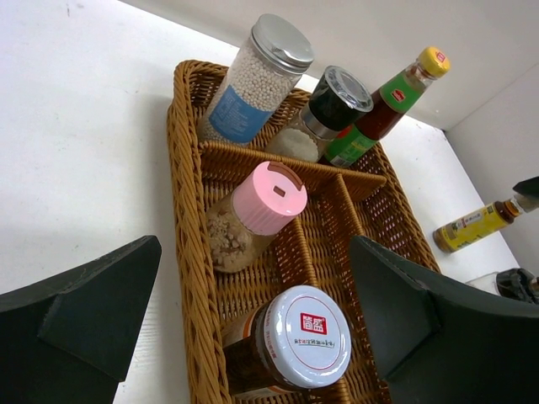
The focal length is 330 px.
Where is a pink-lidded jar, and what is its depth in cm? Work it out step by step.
Position in the image: (244, 222)
Edge pixels: (228, 194), (272, 239)
Span in pixels = sqrt((272 - 228)**2 + (239 - 194)**2) = 63 px
Physical span ~ 4.9 cm
Distance = focal length * physical span / span in pixels = 330 * 4.9 / 63 = 25.7 cm
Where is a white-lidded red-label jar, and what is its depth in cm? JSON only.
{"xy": [289, 345], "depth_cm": 19.3}
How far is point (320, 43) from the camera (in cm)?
58.4
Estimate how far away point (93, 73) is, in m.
0.359
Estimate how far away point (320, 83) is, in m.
0.329
